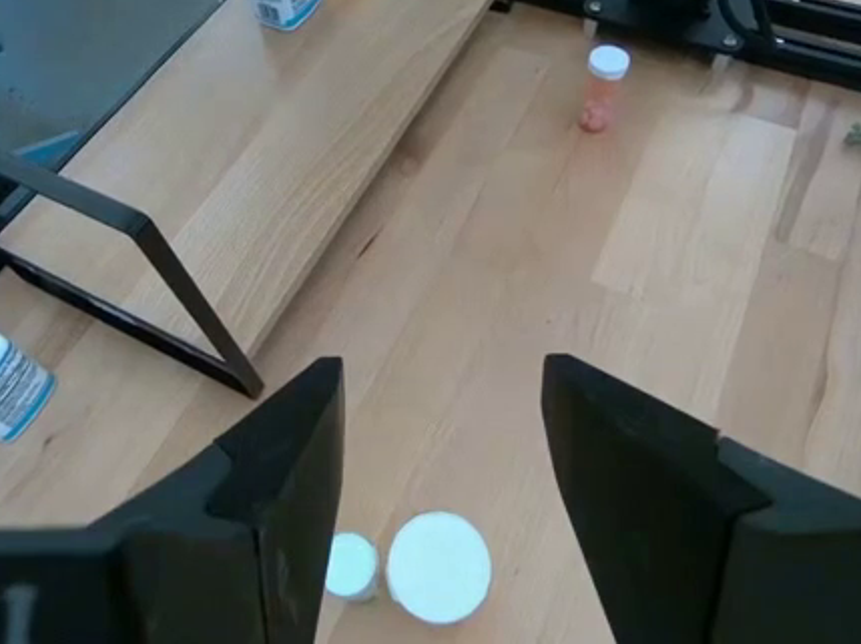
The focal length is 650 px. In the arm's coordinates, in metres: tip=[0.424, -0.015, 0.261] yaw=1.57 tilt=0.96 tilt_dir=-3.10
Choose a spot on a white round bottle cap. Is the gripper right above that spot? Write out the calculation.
White round bottle cap: at (438, 556)
Spot straight below the gripper: (441, 590)
Error right in the picture ≈ -0.001 m
Error up in the picture ≈ 0.014 m
Picture right, in the arm's axes = (cos(yaw), sin(yaw)) = (cos(1.57), sin(1.57)) = (0.001, 1.000)
Picture up, in the arm's axes = (-sin(yaw), cos(yaw)) = (-1.000, 0.001)
Move = error right × picture right + error up × picture up = -0.001 × (0.001, 1.000) + 0.014 × (-1.000, 0.001) = (-0.014, -0.001) m
Goal = tip + move = (0.424, -0.015) + (-0.014, -0.001) = (0.410, -0.016) m
Distance to move = √((-0.014)² + (-0.001)²) = 0.014 m
Lined up (within 0.02 m)? 0.014 < 0.02, so yes
